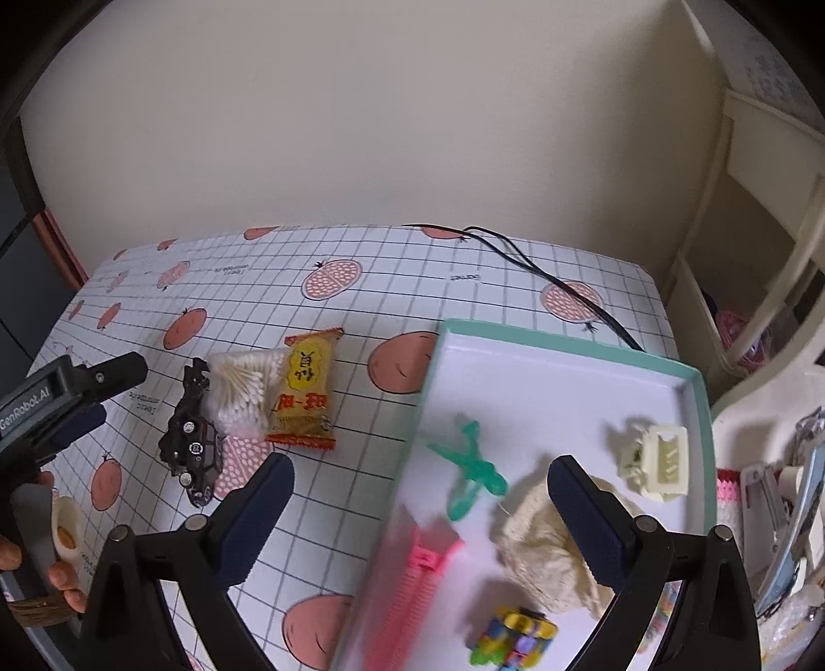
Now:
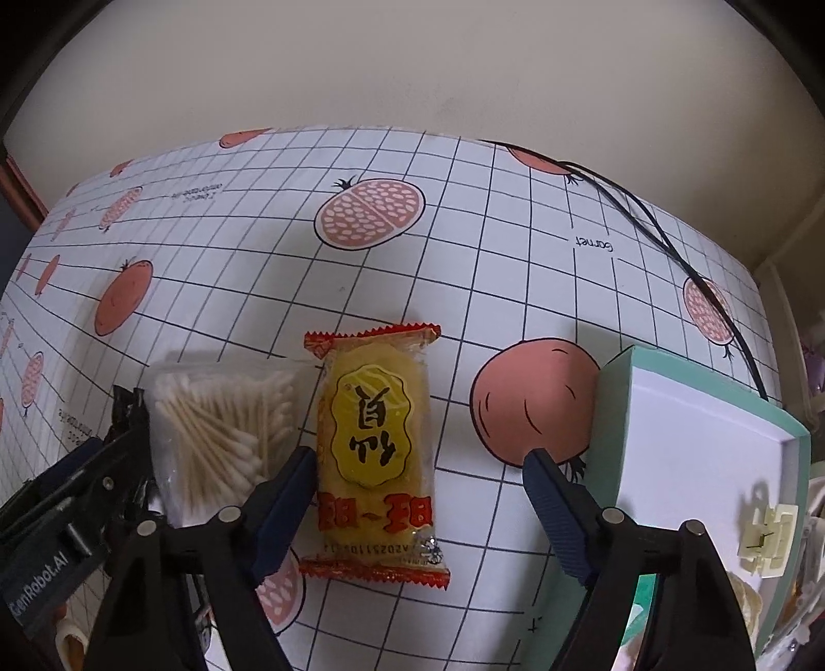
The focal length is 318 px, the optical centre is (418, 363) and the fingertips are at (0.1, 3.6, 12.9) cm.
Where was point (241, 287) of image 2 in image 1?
[261, 321]
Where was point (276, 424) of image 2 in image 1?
[272, 374]
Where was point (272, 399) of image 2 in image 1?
[271, 363]
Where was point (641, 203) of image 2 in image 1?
[518, 243]
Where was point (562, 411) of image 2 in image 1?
[420, 366]
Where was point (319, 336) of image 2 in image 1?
[291, 337]
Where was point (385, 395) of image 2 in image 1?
[312, 354]
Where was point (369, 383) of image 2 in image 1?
[306, 350]
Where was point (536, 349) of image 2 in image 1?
[409, 337]
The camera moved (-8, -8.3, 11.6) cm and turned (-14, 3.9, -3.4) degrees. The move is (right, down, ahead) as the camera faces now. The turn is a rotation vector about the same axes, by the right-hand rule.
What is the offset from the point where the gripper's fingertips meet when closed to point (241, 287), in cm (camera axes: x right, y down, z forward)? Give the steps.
In image 1: (261, 321)
Lens distortion: large, but it has little effect on this depth
Corrected for the turn = (261, 321) rotated by (14, -3.9, 3.4) degrees = (226, 223)
Shift in y = 223 - 287 = -64 px
Pixels from centre = 223 - 363 = -140 px
Depth = (focal length * move down - pixels from centre * move ahead) / shift = (318 * (-8.3) - (-140) * 11.6) / (-64) = (-2639.4 - (-1624)) / (-64) = -1015.4 / (-64) = 15.9 cm
Right of the camera ≈ -10.2 cm
Down from the camera ≈ -4.4 cm
From the fingertips = (right, down, depth) - fingertips = (-10.2, -4.4, 15.9) - (0.1, 3.6, 12.9) = (-10.3, -8.0, 3.0) cm
Between the fingers? no
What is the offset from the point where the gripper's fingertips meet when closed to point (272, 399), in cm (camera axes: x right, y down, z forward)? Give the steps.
In image 1: (271, 363)
Lens distortion: small
Corrected for the turn = (271, 363) rotated by (14, -3.9, 3.4) degrees = (241, 272)
Shift in y = 272 - 399 = -127 px
Pixels from centre = 272 - 363 = -91 px
Depth = (focal length * move down - pixels from centre * move ahead) / shift = (318 * (-8.3) - (-91) * 11.6) / (-127) = (-2639.4 - (-1055.6)) / (-127) = -1583.8 / (-127) = 12.5 cm
Right of the camera ≈ -6.2 cm
Down from the camera ≈ 1.5 cm
From the fingertips = (right, down, depth) - fingertips = (-6.2, 1.5, 12.5) - (0.1, 3.6, 12.9) = (-6.3, -2.1, -0.4) cm
Between the fingers? no
